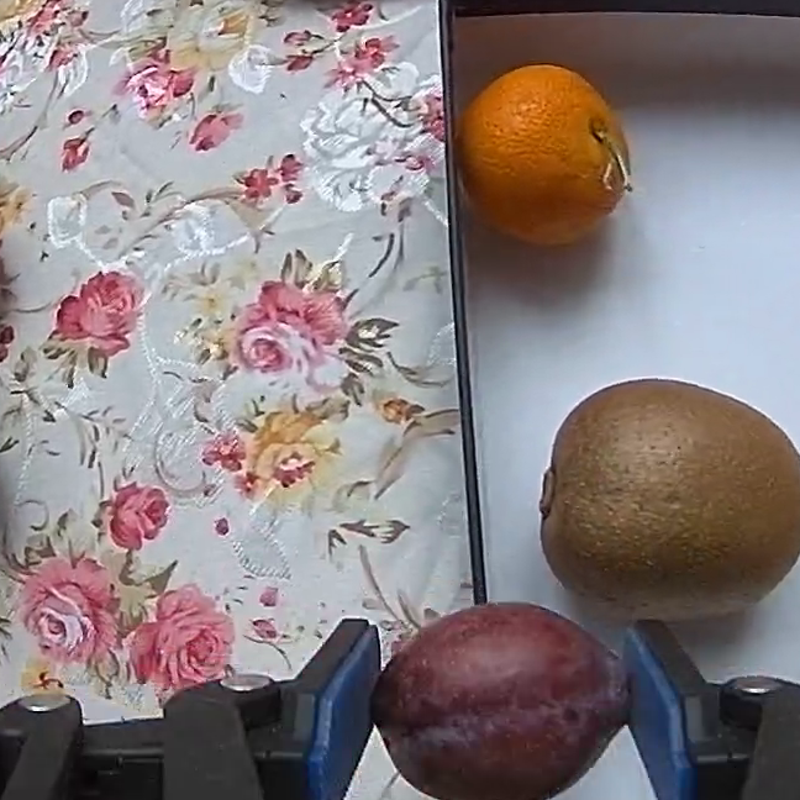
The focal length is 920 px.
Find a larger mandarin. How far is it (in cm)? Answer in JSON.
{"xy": [545, 154], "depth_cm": 19.7}
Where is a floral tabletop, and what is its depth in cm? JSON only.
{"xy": [205, 142], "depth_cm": 23.6}
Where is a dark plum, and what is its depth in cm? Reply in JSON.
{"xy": [501, 704], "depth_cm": 12.5}
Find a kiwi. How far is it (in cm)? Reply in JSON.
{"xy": [674, 500], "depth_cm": 17.8}
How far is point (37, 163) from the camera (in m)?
0.234
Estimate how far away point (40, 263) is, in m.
0.229
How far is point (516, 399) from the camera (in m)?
0.225
